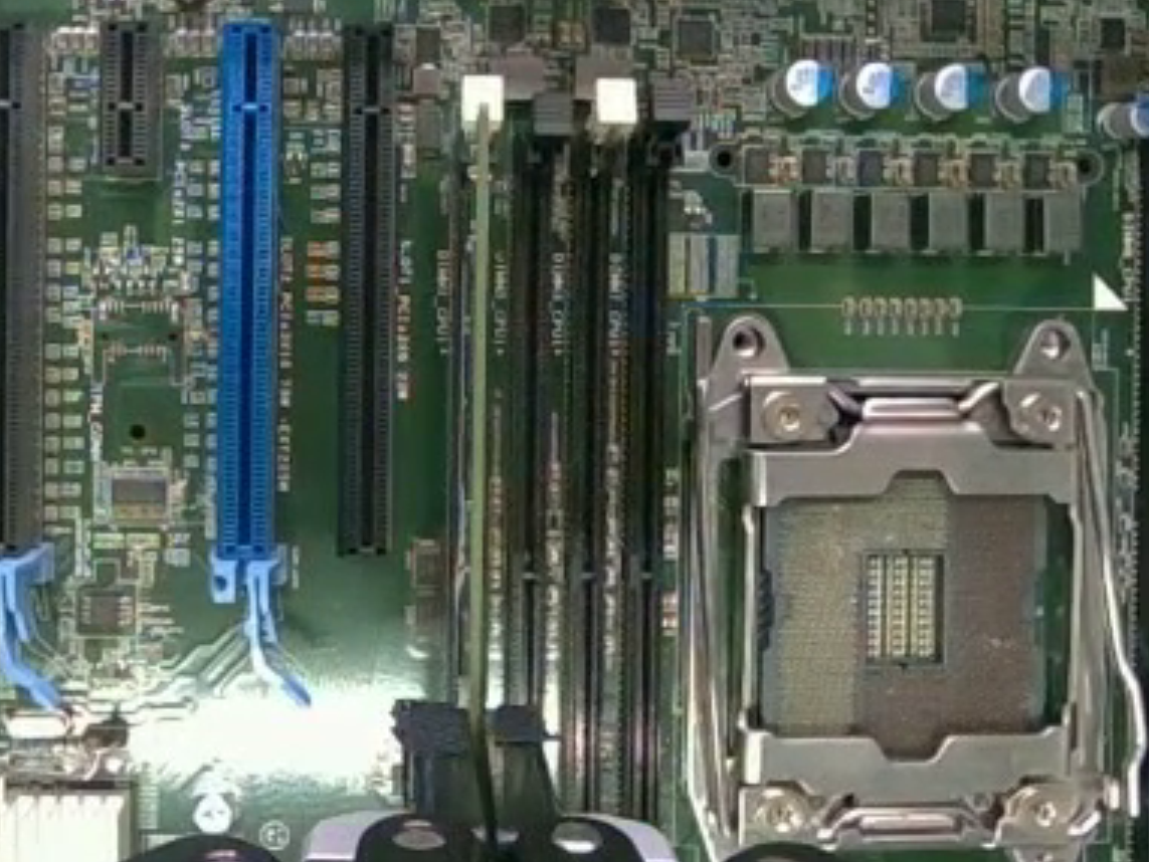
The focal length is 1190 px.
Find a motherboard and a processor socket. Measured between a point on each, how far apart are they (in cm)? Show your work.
Motherboard: pixel (218, 296), depth ≈ 20.6 cm
Processor socket: pixel (909, 664), depth ≈ 21.3 cm
Difference across the image ≈ 14.0 cm
Depth difference = 21.3 - 20.6 = 0.7 cm
Straight-line distance = sqrt(difference across the image^2 + depth difference^2) = sqrt(14.0^2 + 0.7^2) = 14.0 cm
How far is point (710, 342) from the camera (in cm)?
21.4
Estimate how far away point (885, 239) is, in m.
0.212
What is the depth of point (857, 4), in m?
0.216
